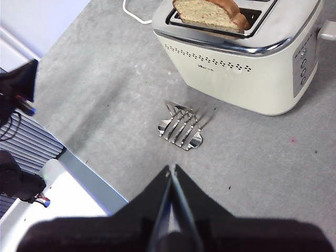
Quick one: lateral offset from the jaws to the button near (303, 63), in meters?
Right 0.188 m
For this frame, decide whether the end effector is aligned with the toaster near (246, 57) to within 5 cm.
No
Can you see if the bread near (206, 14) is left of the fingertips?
No
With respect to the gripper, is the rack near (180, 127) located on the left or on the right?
Right
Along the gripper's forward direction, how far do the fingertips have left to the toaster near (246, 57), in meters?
0.214 m
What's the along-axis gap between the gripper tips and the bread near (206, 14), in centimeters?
25.6 cm
